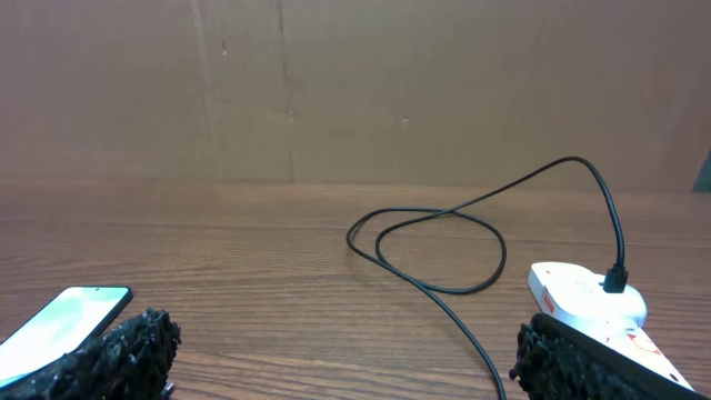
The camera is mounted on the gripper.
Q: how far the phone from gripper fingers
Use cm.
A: 37.8 cm
